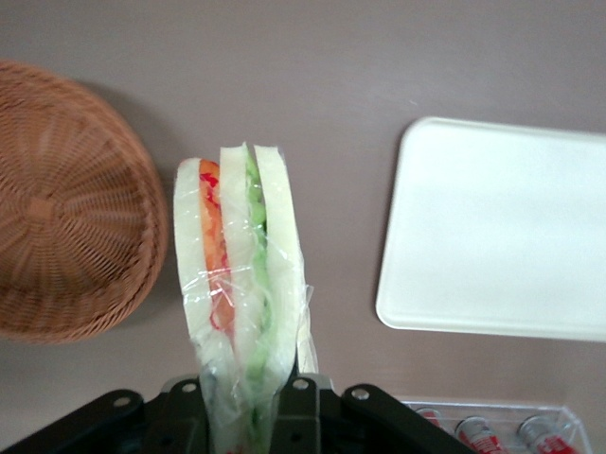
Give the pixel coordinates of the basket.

(x=66, y=208)

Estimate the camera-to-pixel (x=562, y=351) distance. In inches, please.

Its depth is about 20.2 in.

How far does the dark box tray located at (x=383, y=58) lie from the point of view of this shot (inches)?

I can't find the dark box tray in this picture.

